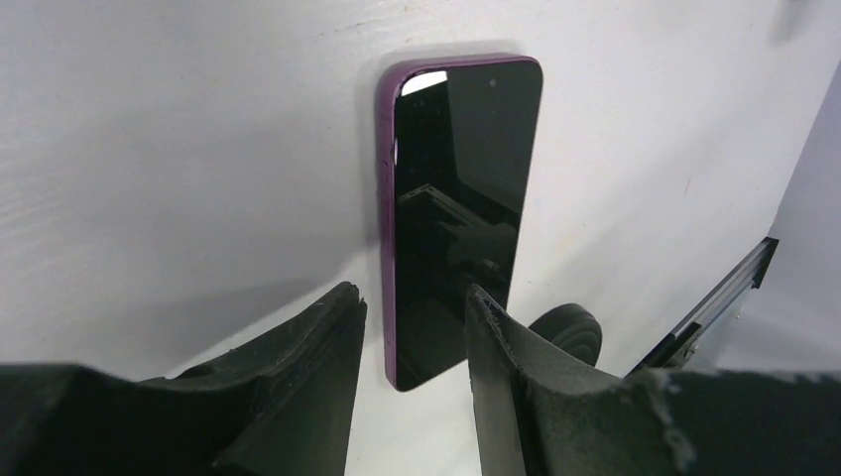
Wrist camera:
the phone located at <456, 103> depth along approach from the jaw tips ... 5 centimeters
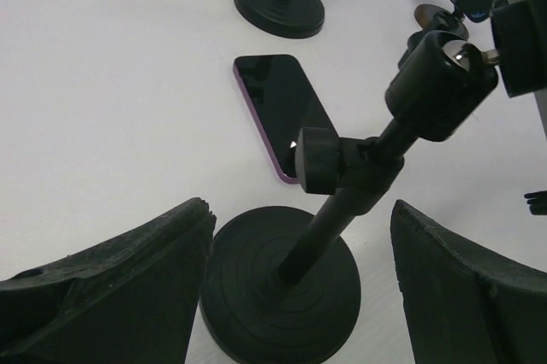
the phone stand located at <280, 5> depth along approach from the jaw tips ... 34 centimeters
